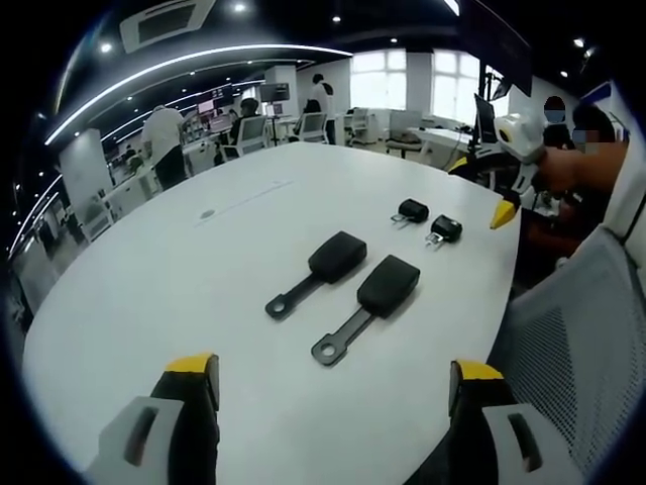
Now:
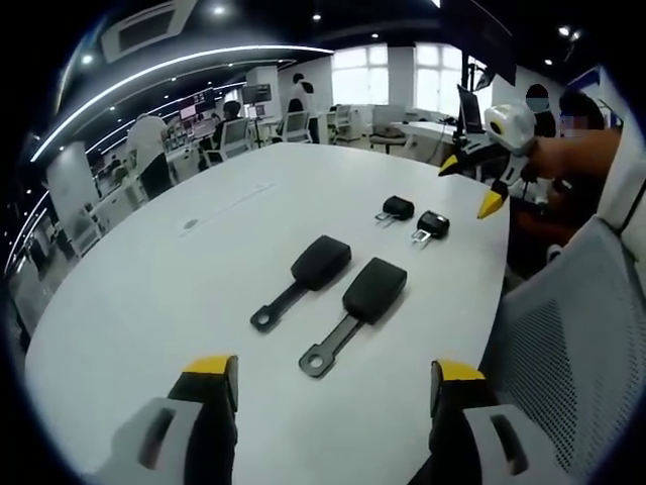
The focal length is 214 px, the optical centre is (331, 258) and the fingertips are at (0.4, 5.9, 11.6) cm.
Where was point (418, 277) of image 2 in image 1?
[430, 276]
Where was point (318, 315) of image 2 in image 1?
[332, 306]
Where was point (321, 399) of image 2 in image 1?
[332, 388]
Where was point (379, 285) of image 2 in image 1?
[393, 281]
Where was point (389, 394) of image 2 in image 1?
[399, 386]
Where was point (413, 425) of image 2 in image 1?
[422, 419]
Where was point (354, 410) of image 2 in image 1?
[364, 400]
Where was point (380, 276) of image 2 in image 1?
[393, 273]
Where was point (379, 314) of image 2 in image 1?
[391, 309]
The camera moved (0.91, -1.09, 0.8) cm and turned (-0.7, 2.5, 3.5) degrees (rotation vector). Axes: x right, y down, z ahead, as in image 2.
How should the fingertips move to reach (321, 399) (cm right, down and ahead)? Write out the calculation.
Match in image 1: (332, 388)
Lens distortion: too large to triangulate
Estimated depth ≈ 16.3 cm
Right of the camera ≈ -0.9 cm
Down from the camera ≈ 12.8 cm
From the fingertips = (right, down, depth) - fingertips = (-0.9, 12.8, 16.3) - (0.4, 5.9, 11.6) = (-1.3, 6.9, 4.7) cm
Would the fingertips close on that exact spot? no
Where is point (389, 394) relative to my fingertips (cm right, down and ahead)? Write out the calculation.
Match in image 1: (399, 386)
Lens distortion: too large to triangulate
Estimated depth ≈ 16.3 cm
Right of the camera ≈ 5.3 cm
Down from the camera ≈ 12.5 cm
From the fingertips = (right, down, depth) - fingertips = (5.3, 12.5, 16.3) - (0.4, 5.9, 11.6) = (4.9, 6.6, 4.7) cm
Would the fingertips close on that exact spot? no
